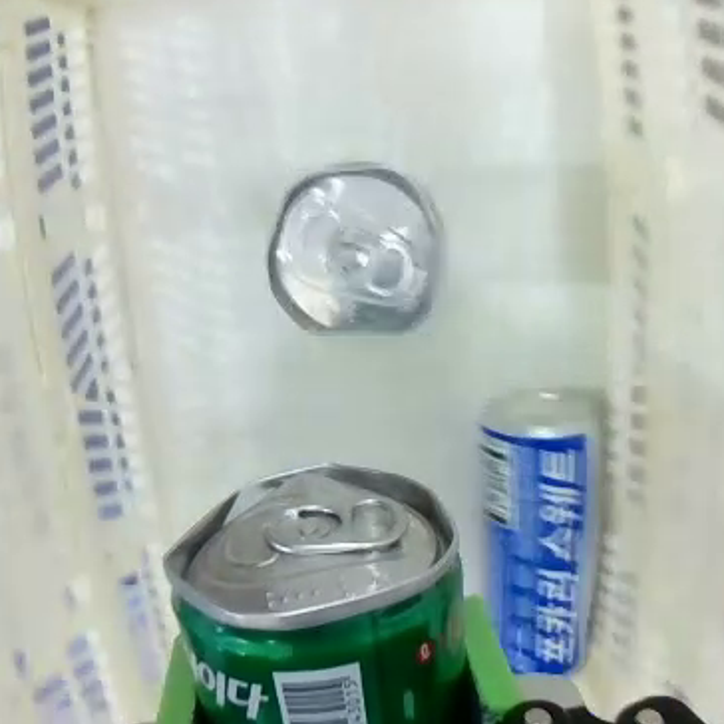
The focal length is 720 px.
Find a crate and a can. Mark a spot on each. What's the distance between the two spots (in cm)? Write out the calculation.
Crate: pixel (40, 152), depth ≈ 26.3 cm
Can: pixel (319, 585), depth ≈ 11.0 cm
Offset across the image ≈ 18.7 cm
Depth offset = 26.3 - 11.0 = 15.3 cm
Straight-line distance = √(offset across the image² + depth offset²) = √(18.7² + 15.3²) = 24.2 cm
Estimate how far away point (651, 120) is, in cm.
21.8
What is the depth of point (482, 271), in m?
0.314
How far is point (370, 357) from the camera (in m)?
0.337
